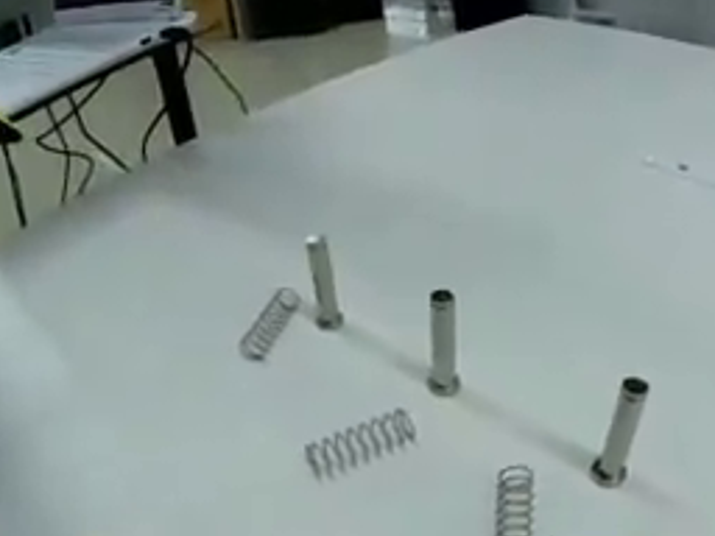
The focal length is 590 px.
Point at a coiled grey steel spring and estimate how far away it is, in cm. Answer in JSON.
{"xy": [370, 442], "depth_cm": 28.1}
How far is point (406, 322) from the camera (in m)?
0.350
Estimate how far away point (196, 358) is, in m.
0.349
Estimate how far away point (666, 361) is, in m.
0.289
